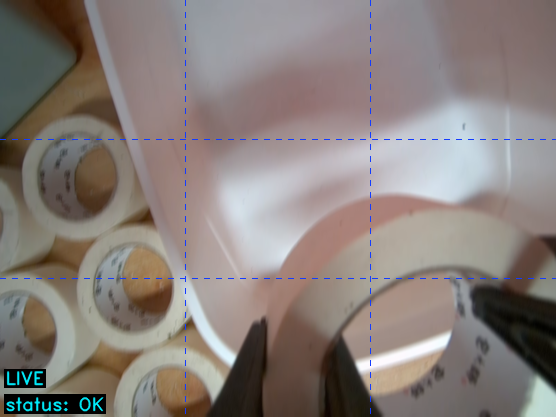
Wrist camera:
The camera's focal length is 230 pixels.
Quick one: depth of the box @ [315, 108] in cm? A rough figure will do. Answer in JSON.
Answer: {"result_cm": 25}
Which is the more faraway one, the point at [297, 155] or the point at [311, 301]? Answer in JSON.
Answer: {"result": "point at [297, 155]"}
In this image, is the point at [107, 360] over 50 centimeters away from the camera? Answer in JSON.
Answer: {"result": false}
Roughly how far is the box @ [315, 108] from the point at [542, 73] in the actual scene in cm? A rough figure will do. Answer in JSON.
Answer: {"result_cm": 19}
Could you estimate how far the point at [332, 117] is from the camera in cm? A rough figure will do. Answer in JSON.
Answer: {"result_cm": 25}
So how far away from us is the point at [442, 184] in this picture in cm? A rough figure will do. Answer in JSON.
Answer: {"result_cm": 24}
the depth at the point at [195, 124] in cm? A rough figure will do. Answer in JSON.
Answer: {"result_cm": 26}
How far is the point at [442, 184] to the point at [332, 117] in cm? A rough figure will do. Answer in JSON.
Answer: {"result_cm": 13}
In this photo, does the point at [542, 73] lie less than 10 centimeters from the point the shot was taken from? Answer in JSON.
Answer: {"result": false}
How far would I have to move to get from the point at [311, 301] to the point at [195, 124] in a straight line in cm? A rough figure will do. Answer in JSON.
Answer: {"result_cm": 24}
